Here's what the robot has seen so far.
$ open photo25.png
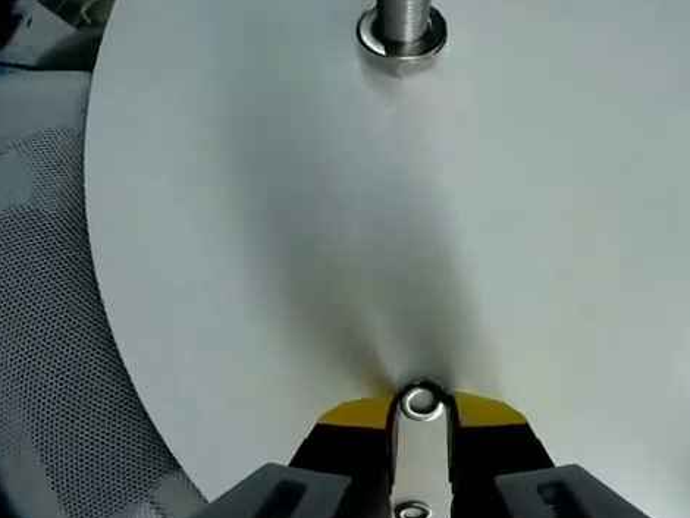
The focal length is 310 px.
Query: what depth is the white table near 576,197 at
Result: 10.2 cm.
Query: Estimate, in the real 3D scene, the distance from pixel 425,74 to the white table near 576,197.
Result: 8.3 cm.
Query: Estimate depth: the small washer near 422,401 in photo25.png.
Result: 11.5 cm.
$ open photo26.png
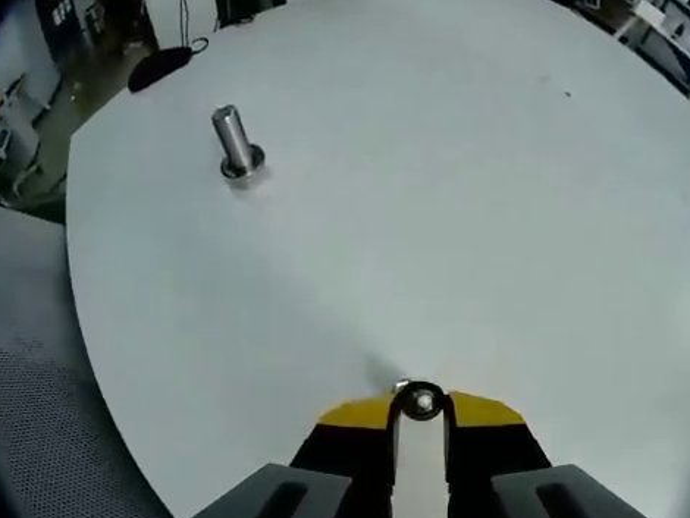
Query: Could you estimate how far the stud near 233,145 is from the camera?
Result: 19.7 cm.
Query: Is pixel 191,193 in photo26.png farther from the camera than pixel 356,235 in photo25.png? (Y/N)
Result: Y.
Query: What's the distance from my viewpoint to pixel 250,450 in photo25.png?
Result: 13.3 cm.
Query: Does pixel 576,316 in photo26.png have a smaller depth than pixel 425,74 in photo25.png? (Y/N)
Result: N.
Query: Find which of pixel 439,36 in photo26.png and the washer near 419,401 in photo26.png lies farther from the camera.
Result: Pixel 439,36 in photo26.png.
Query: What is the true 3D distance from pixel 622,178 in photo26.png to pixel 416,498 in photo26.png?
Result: 35.0 cm.
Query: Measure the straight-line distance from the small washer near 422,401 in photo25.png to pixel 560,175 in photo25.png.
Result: 11.1 cm.
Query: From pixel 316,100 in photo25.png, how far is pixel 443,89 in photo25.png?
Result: 5.4 cm.
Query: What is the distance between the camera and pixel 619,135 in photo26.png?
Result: 25.1 cm.
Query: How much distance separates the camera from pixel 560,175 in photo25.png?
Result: 10.3 cm.
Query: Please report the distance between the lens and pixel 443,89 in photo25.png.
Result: 11.0 cm.
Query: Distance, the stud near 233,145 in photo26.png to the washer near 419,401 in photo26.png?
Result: 19.2 cm.
